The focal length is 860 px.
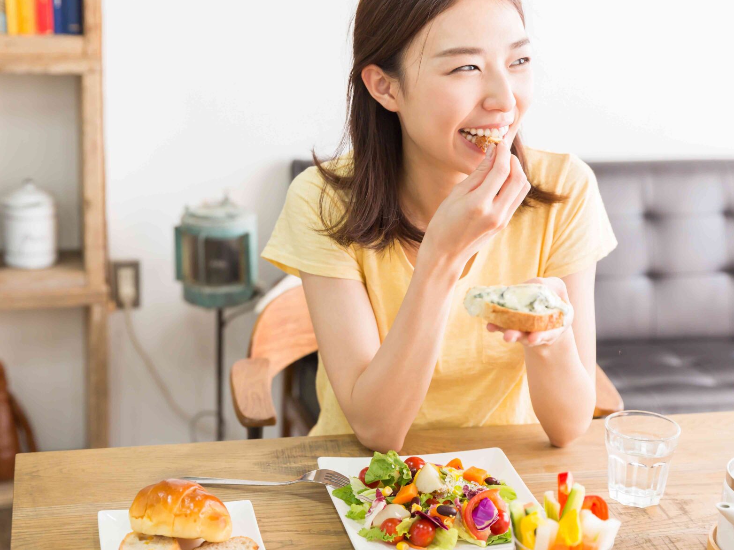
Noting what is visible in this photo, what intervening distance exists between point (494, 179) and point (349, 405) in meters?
0.39

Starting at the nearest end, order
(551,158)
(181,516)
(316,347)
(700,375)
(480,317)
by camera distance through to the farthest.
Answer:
(181,516) < (480,317) < (551,158) < (316,347) < (700,375)

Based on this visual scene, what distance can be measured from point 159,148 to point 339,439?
1.58 m

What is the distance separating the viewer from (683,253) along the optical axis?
110 inches

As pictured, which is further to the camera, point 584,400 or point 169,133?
point 169,133

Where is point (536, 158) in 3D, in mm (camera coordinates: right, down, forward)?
(295, -203, 1507)

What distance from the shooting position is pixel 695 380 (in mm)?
2462

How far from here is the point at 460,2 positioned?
1267 millimetres

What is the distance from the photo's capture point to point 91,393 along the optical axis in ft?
8.13

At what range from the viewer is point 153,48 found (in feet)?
8.28

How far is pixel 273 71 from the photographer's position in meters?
2.62

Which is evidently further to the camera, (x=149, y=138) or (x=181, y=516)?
(x=149, y=138)

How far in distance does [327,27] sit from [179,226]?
0.76m

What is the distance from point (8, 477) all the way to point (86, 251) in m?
0.75

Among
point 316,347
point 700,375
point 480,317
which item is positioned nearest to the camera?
point 480,317

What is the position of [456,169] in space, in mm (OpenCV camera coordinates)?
(139, -164, 1337)

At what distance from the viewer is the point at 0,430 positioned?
2509mm

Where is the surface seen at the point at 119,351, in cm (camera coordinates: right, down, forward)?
(-79, 24, 272)

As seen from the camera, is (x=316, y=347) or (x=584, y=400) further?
(x=316, y=347)

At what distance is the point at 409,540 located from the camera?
3.20ft

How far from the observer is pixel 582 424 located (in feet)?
4.15

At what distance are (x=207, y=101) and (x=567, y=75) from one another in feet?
3.87

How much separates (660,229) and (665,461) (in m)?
1.84
